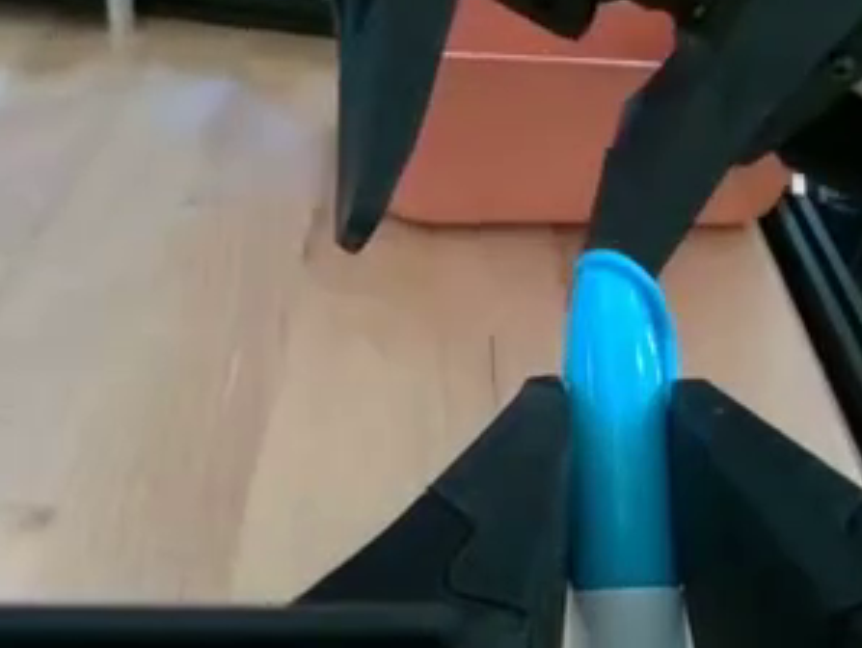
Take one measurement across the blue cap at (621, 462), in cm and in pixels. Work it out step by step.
True size ≈ 3.7 cm
Edges: (621, 256), (621, 585)
Apparent size = 585 - 256 = 329 px
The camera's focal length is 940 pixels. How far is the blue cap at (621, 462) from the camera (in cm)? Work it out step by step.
Depth = focal length * true size / apparent size = 940 * 3.7 / 329 = 10.6 cm
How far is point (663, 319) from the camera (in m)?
0.11
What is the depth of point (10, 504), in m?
0.24
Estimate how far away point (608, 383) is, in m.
0.10
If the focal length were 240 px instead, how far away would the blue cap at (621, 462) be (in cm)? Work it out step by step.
Depth = focal length * true size / apparent size = 240 * 3.7 / 329 = 2.7 cm
